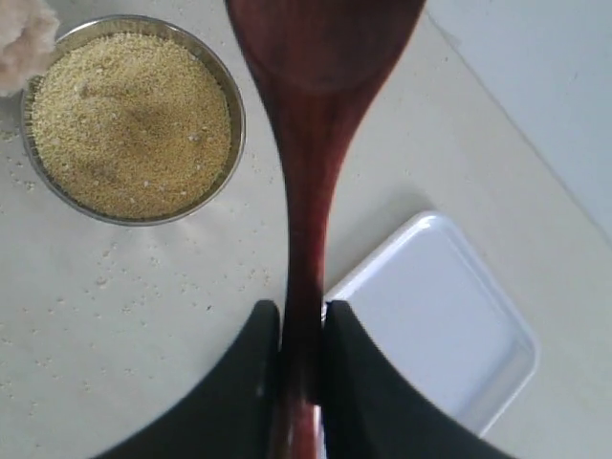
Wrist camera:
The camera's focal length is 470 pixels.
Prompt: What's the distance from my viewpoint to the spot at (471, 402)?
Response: Approx. 44.5 centimetres

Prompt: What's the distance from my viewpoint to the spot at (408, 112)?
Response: Approx. 44.9 centimetres

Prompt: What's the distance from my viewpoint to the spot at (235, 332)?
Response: Approx. 38.0 centimetres

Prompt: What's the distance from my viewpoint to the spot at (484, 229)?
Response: Approx. 46.8 centimetres

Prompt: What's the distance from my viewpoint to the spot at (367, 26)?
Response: Approx. 9.4 centimetres

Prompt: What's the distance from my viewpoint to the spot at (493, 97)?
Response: Approx. 48.4 centimetres

